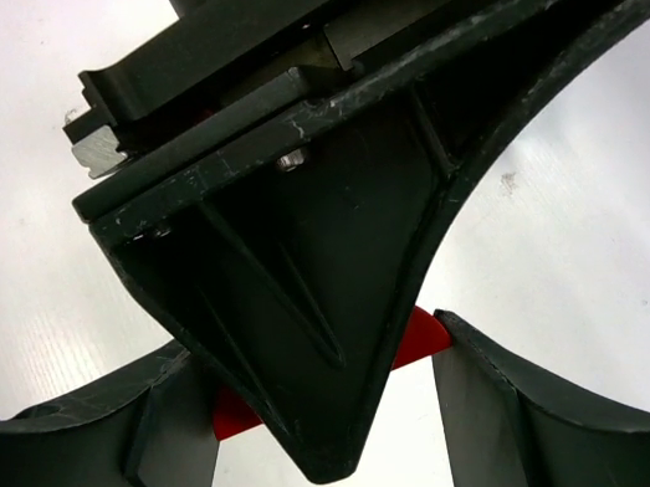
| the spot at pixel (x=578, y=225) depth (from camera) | 15.4 inches |
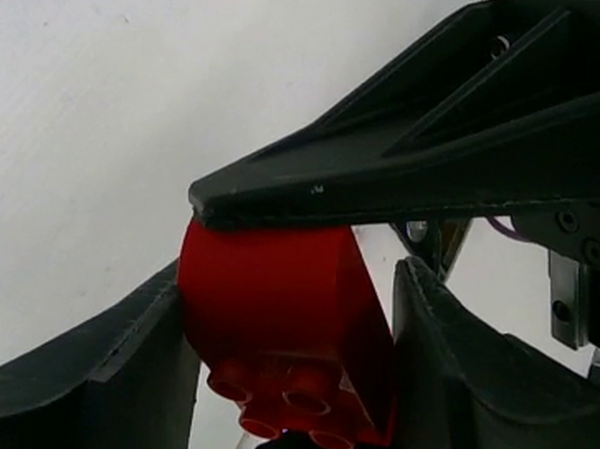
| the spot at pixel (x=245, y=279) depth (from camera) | 4.6 inches |
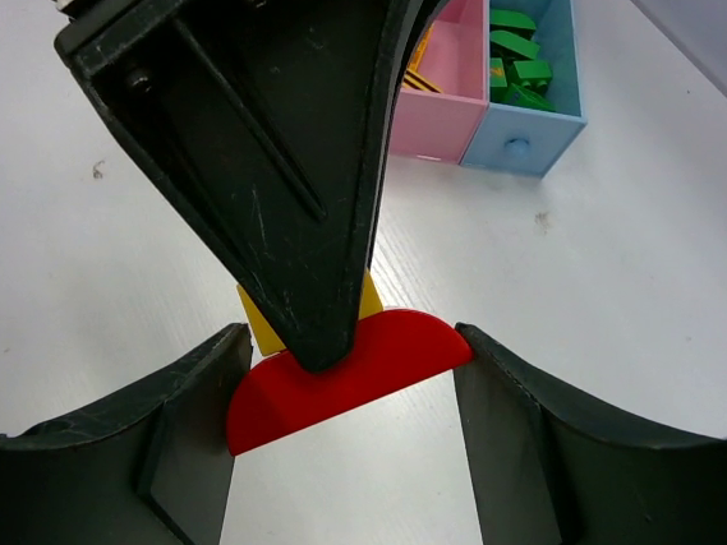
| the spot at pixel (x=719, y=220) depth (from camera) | 17.1 inches |
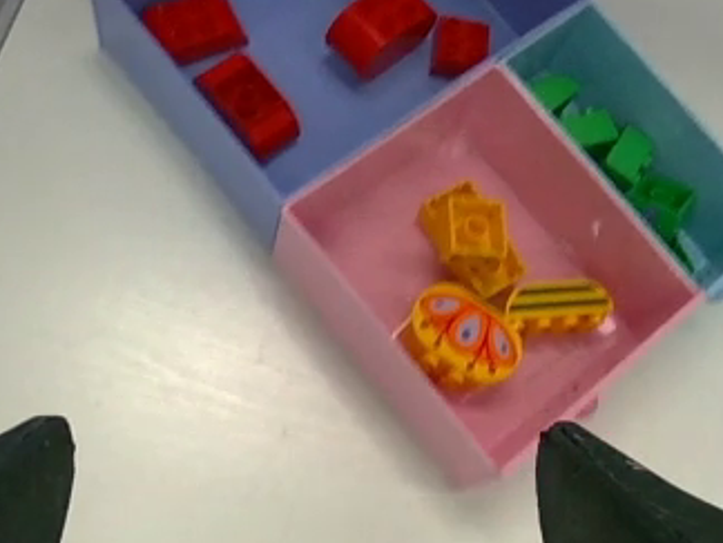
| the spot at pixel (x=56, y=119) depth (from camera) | 19.6 inches |
